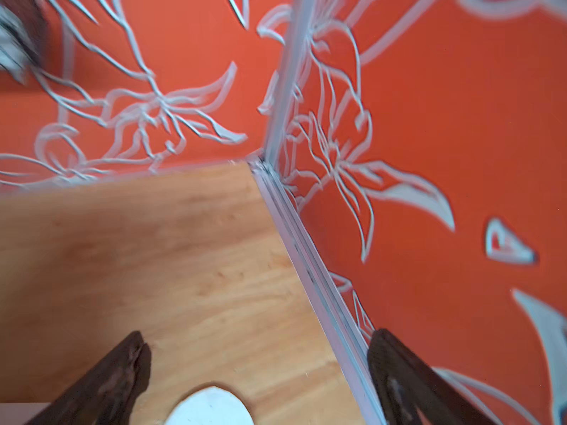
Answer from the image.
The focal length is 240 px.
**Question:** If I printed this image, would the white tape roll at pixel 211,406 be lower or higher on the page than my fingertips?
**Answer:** Lower

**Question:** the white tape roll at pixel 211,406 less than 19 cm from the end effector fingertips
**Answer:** No

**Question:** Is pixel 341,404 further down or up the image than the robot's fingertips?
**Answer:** Down

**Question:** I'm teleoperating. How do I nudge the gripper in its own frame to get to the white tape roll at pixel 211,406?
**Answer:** Left: 6.6 cm, then down: 26.9 cm, then forward: 10.7 cm

